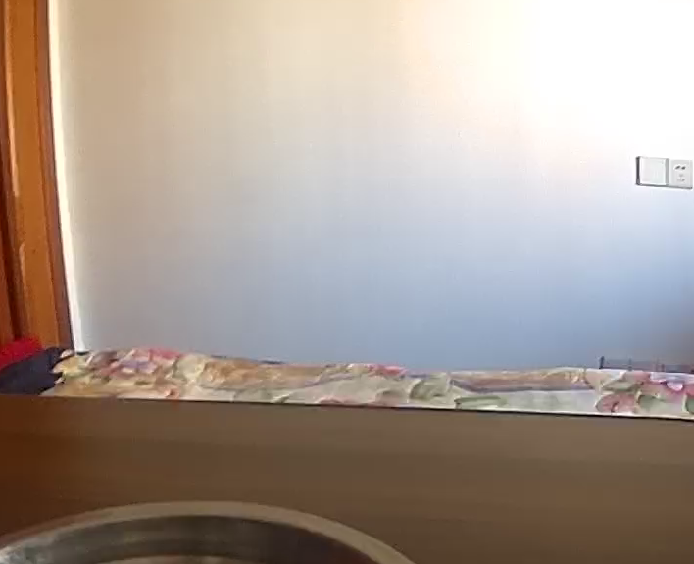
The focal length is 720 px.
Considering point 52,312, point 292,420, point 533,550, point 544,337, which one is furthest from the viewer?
point 52,312

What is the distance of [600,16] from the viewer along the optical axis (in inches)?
75.97

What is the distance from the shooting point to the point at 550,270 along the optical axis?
6.788ft

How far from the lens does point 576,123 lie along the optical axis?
1994 mm

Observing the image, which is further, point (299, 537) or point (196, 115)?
point (196, 115)

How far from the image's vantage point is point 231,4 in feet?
7.132

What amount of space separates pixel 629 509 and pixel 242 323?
6.715ft

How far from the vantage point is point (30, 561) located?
0.181 metres

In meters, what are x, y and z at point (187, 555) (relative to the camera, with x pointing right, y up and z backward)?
(-0.045, -0.075, -0.189)

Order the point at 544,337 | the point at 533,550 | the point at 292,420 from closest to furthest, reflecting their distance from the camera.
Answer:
the point at 533,550 → the point at 292,420 → the point at 544,337

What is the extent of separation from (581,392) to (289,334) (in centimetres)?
117.8

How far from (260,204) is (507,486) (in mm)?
1947

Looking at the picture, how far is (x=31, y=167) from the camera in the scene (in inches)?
87.85

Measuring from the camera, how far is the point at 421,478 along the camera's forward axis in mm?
382

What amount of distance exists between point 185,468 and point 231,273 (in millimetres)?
1924

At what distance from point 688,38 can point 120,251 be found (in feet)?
6.306

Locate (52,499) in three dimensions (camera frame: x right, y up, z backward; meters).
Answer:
(-0.165, -0.116, -0.368)

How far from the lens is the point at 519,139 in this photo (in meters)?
2.041

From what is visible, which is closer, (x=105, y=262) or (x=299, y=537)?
(x=299, y=537)

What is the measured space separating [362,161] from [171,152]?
0.627 meters

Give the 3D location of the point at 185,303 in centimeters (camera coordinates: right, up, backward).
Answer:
(-52.9, -6.3, -235.9)

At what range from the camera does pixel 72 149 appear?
7.801ft

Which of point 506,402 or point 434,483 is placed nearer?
point 434,483
